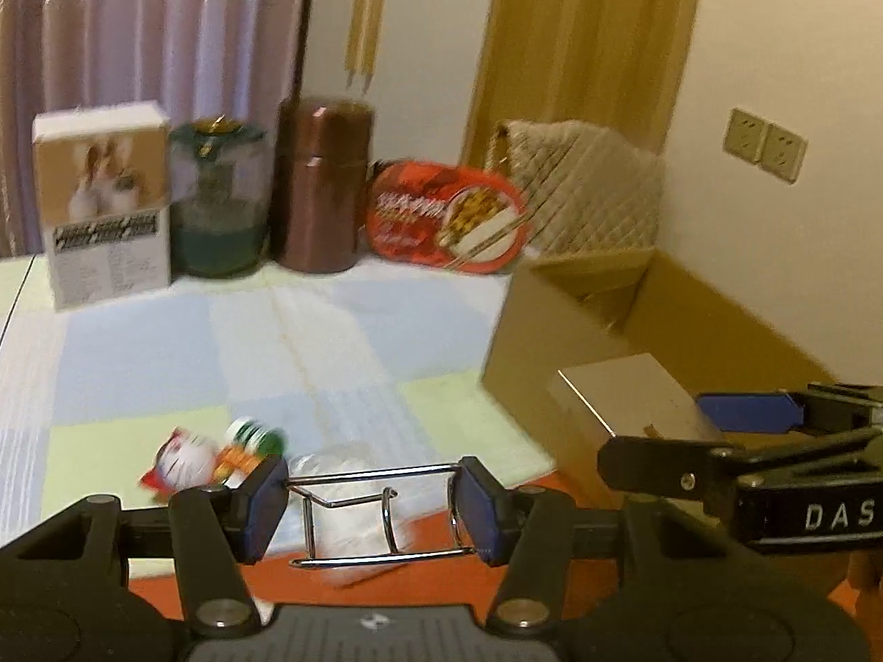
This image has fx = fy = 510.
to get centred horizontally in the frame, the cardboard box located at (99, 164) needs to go right.
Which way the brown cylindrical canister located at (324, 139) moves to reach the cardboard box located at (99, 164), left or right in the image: left.
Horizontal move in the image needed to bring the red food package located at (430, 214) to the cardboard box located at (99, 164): left.
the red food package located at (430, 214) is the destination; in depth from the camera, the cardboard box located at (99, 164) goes farther
